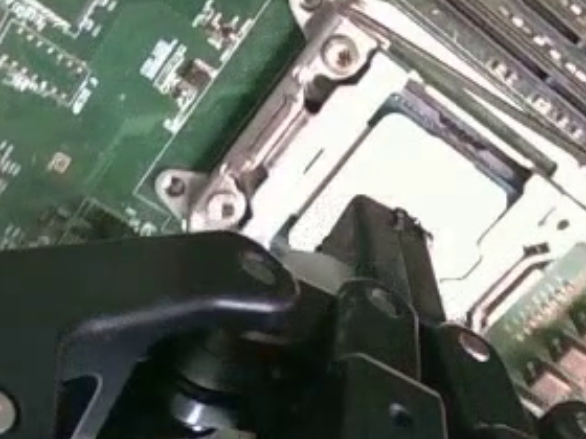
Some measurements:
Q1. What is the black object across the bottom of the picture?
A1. a robot gripper

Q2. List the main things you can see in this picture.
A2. circuit board, CPU in its socket, screws, memory slots, black gripper

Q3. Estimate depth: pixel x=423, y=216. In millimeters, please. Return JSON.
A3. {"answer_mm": 206}

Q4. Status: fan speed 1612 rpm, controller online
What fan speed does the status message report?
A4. The reported fan speed is 1612 rpm.

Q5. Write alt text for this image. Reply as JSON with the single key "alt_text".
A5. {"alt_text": "Black robot gripper in front of a processor socket on a green circuit board"}

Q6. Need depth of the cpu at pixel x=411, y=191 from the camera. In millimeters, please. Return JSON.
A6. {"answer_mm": 203}

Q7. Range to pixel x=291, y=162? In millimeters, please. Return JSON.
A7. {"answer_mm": 201}

